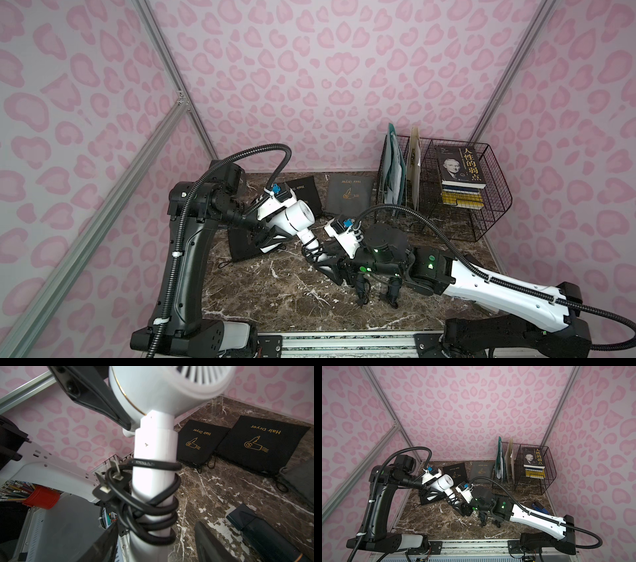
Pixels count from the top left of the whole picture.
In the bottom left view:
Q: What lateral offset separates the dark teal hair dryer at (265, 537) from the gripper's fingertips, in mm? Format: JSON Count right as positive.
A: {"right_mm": 240}
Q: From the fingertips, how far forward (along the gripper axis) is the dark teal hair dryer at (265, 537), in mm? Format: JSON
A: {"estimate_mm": 88}
